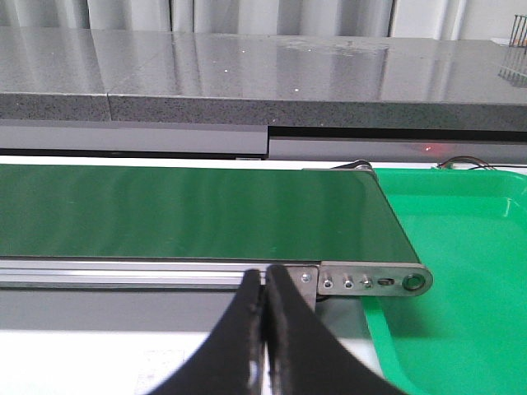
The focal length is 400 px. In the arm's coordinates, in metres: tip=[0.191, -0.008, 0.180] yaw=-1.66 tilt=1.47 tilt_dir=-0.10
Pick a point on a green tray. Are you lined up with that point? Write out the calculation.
Green tray: at (454, 339)
Going straight down, the gripper lands: below the picture
Gap right in the picture ≈ 0.154 m
Gap up in the picture ≈ 0.142 m
Picture right, in the arm's axes = (cos(yaw), sin(yaw)) = (cos(-1.66), sin(-1.66)) = (-0.089, -0.996)
Picture up, in the arm's axes = (-sin(yaw), cos(yaw)) = (0.996, -0.089)
Move = gap right × picture right + gap up × picture up = 0.154 × (-0.089, -0.996) + 0.142 × (0.996, -0.089) = (0.128, -0.166) m
Target = tip + move = (0.191, -0.008) + (0.128, -0.166) = (0.319, -0.174) m
Length of the move = √(0.128² + (-0.166)²) = 0.210 m
Lined up (within 0.02 m)? 0.210 ≥ 0.02, so no
